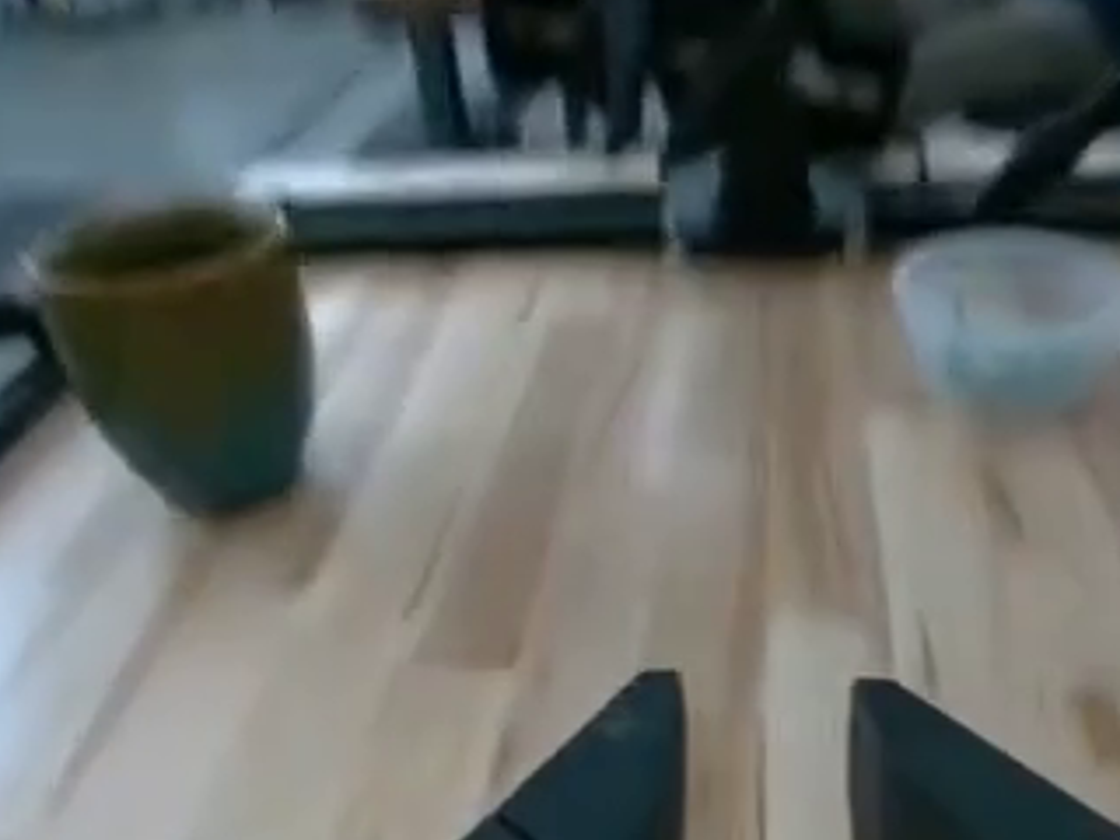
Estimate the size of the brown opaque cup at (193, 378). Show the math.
True size ≈ 13.1 cm
Opposite edges: (149, 210), (229, 511)
Size in pixels = √((229 − 149)² + (511 − 210)²) = 311 px
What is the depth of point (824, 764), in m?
0.362
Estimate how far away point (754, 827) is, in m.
0.343
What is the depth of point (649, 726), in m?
0.093
